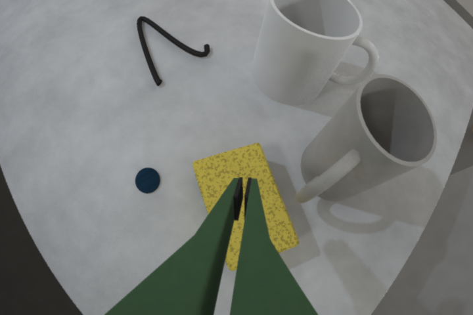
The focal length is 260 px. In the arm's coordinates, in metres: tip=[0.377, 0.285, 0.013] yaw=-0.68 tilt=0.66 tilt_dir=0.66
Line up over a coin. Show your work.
Coin: pixel (147, 180)
Spot straight below the gripper: (237, 205)
Offset right in the image ≈ -0.082 m
Offset up in the image ≈ 0.021 m
Image right, in the arm's axes = (cos(yaw), sin(yaw)) = (cos(-0.68), sin(-0.68)) = (0.778, -0.629)
Image up, in the arm's axes = (-sin(yaw), cos(yaw)) = (0.629, 0.778)
Move = offset right × image right + offset up × image up = -0.082 × (0.778, -0.629) + 0.021 × (0.629, 0.778) = (-0.051, 0.068) m
New position = tip + move = (0.377, 0.285) + (-0.051, 0.068) = (0.326, 0.353) m
Length of the move = √((-0.051)² + 0.068²) = 0.085 m
Already lined up (within 0.02 m)? 0.085 ≥ 0.02, so no
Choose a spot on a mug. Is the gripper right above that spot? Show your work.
Mug: pixel (349, 132)
Spot straight below the gripper: (237, 205)
Offset right in the image ≈ 0.064 m
Offset up in the image ≈ 0.040 m
Image right, in the arm's axes = (cos(yaw), sin(yaw)) = (cos(-0.68), sin(-0.68)) = (0.778, -0.629)
Image up, in the arm's axes = (-sin(yaw), cos(yaw)) = (0.629, 0.778)
Move = offset right × image right + offset up × image up = 0.064 × (0.778, -0.629) + 0.040 × (0.629, 0.778) = (0.075, -0.009) m
New position = tip + move = (0.377, 0.285) + (0.075, -0.009) = (0.452, 0.276) m
Length of the move = √(0.075² + (-0.009)²) = 0.076 m
Lined up (within 0.02 m)? 0.076 ≥ 0.02, so no
